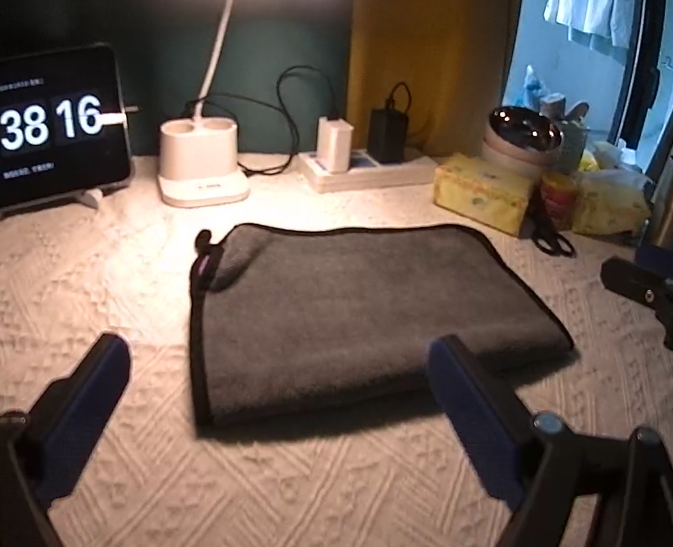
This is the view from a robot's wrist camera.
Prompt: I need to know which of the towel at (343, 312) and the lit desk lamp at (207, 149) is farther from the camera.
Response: lit desk lamp

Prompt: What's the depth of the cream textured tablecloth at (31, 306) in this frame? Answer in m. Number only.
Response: 0.252

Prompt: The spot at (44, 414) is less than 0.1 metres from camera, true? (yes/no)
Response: yes

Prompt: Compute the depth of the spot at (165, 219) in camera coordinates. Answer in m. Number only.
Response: 0.385

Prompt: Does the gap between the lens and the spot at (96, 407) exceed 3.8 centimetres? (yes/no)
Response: yes

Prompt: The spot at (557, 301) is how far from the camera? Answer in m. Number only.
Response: 0.364

